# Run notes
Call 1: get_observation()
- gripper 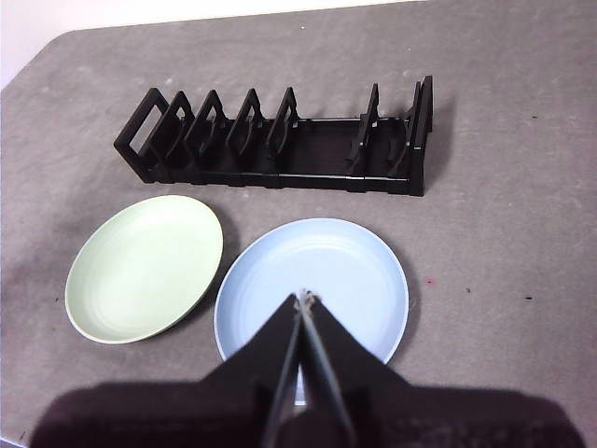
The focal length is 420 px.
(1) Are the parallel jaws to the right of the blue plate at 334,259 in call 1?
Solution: No.
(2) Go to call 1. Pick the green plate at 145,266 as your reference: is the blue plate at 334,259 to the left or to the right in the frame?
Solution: Right.
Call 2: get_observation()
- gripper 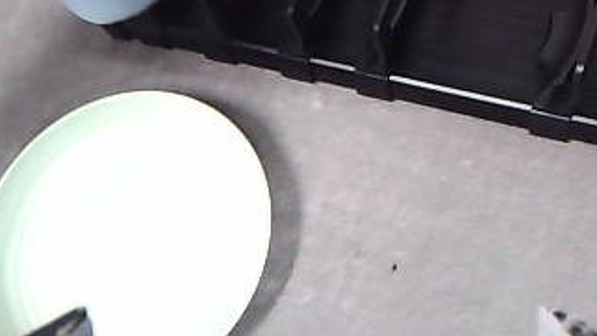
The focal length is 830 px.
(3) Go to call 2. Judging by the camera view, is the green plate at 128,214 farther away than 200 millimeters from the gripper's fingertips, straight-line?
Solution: Yes.
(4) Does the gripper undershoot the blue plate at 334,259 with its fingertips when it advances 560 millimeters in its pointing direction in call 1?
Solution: No.
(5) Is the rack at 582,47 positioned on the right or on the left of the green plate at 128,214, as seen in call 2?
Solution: Right.
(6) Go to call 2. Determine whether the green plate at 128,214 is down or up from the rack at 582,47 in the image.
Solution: Down.
